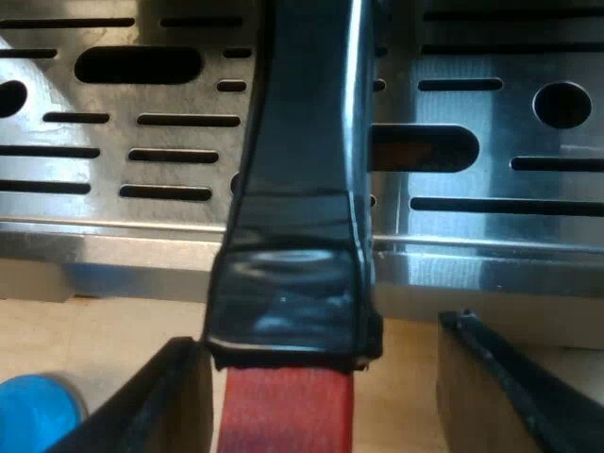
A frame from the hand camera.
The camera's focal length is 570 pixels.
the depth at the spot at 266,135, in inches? 3.9 inches
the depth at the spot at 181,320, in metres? 0.260 metres
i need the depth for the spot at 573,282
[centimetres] 18.4 centimetres
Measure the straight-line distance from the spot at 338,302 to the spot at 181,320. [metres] 0.185 metres
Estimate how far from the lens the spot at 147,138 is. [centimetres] 22.9 centimetres
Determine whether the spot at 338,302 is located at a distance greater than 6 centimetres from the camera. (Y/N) Y
